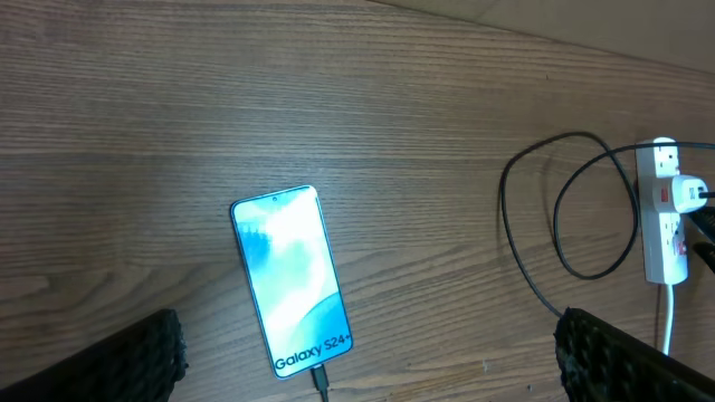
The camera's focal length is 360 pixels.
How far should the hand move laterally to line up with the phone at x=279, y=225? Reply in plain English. Lining my fingers up with the phone at x=279, y=225 takes a sideways move of 0.07 metres left.
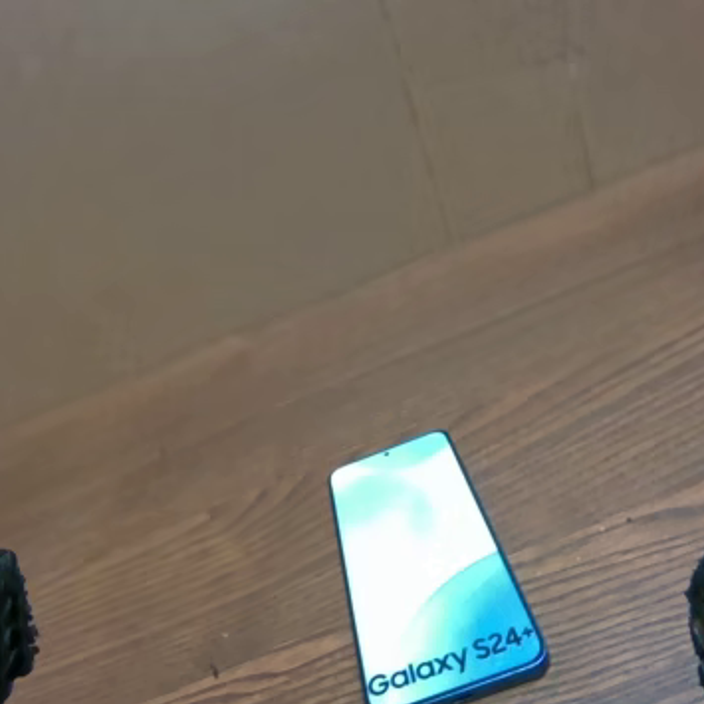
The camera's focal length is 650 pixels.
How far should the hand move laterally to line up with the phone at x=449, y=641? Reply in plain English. Lining my fingers up with the phone at x=449, y=641 takes a sideways move of 0.05 metres right.
